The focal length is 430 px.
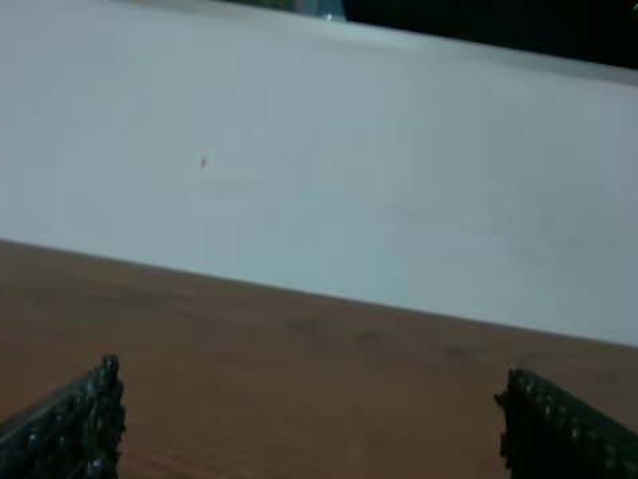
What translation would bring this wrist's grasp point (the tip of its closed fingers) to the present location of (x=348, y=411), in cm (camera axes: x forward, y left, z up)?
(33.0, -2.9, -13.6)

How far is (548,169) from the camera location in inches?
22.92

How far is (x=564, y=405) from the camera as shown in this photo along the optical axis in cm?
7.3

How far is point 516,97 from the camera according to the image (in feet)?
1.831

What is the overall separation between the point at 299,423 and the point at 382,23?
0.500 metres

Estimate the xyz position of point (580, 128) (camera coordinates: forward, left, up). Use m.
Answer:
(0.565, -0.347, 0.147)

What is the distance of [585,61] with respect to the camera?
1.884 ft

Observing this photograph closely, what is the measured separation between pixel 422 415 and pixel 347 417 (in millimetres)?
79

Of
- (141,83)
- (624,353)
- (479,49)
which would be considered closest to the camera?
(479,49)

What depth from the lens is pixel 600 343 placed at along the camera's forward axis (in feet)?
2.142

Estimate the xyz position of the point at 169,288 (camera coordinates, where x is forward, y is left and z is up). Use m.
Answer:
(0.613, 0.211, -0.069)

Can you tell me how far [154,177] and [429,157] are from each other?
15.34 inches

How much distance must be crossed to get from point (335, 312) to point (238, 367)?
196mm

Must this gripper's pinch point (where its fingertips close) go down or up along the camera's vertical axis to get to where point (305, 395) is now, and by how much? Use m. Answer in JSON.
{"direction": "down", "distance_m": 0.124}

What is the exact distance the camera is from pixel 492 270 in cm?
62.9

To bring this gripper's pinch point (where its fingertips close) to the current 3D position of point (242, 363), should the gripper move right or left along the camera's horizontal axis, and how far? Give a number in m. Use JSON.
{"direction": "left", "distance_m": 0.084}

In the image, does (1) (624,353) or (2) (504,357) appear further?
(1) (624,353)

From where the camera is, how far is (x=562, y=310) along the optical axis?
64.2cm

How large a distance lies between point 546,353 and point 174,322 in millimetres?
508

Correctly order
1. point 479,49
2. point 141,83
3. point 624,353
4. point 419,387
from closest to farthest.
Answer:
1. point 419,387
2. point 479,49
3. point 141,83
4. point 624,353

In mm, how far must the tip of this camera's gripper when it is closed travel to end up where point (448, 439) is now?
370

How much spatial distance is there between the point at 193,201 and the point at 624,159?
600mm

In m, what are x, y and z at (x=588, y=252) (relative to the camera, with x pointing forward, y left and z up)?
(0.613, -0.388, -0.018)

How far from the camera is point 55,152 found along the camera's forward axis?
62.6 centimetres

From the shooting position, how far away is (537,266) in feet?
2.045

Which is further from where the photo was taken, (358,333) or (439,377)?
(358,333)

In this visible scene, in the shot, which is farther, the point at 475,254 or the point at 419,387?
the point at 475,254
